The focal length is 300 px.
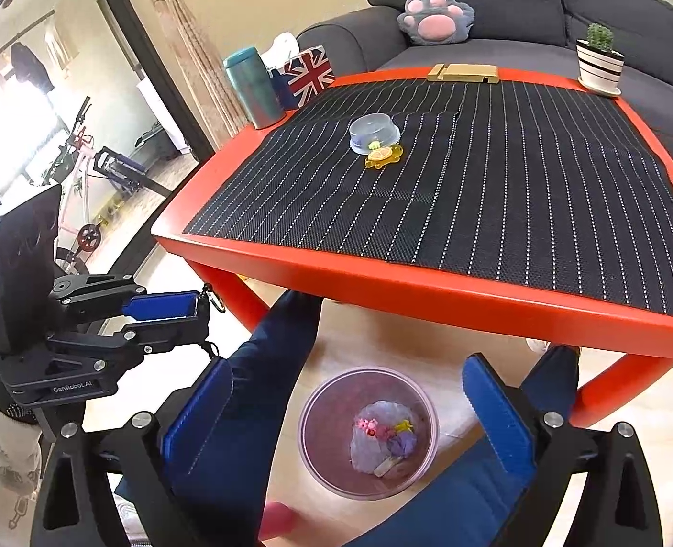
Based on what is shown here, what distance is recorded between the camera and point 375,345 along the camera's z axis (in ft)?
2.212

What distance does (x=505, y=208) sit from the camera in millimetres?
203

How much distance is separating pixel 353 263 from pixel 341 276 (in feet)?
0.046

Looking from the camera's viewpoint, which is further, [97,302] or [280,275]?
[280,275]

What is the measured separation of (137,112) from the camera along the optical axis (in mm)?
2132

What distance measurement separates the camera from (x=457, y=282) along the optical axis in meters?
0.180

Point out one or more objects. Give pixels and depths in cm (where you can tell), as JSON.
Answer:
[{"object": "Union Jack tissue box", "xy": [310, 76], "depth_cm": 50.1}, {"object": "black striped mat", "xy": [489, 184], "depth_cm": 22.5}, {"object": "clear bin", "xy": [369, 435]}]

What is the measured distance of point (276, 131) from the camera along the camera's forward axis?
438 millimetres

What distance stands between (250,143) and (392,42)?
711 mm

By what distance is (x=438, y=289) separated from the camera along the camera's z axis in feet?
0.601

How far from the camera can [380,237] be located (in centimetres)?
22.4

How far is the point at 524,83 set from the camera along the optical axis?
34.3 centimetres

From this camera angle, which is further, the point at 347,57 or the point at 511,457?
the point at 347,57

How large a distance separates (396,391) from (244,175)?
16.81 inches

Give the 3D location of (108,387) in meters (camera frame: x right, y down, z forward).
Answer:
(-0.119, 0.058, 0.110)

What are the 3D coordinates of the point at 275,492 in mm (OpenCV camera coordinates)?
(-143, 494, 520)

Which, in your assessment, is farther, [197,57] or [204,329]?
[197,57]

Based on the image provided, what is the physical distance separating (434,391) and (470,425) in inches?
4.37
